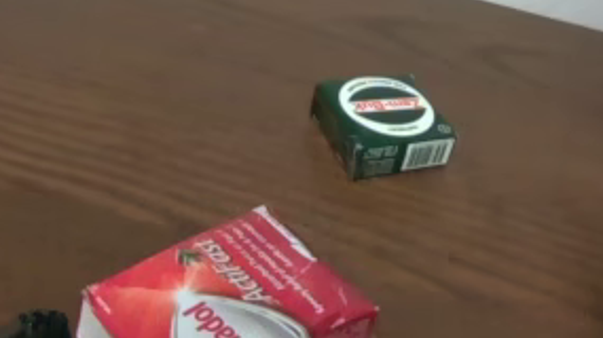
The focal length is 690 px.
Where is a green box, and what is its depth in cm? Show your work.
Pixel: (388, 132)
Opposite edges: (325, 133), (438, 115)
Apparent size = sqrt((438 - 325)**2 + (133 - 115)**2) = 114 px
Real size ~ 6.6 cm
Depth = focal length * real size / apparent size = 690 * 6.6 / 114 = 39.9 cm
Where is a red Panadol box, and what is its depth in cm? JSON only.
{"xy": [227, 320], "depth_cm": 24.1}
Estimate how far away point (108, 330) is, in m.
0.236
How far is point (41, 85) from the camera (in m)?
0.384
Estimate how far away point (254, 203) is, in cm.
34.5
